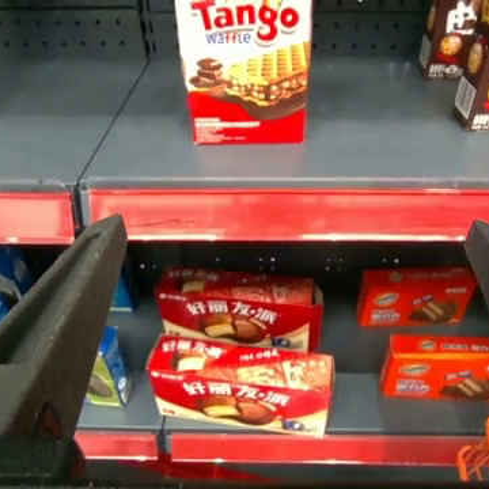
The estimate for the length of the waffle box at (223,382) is 229 mm.
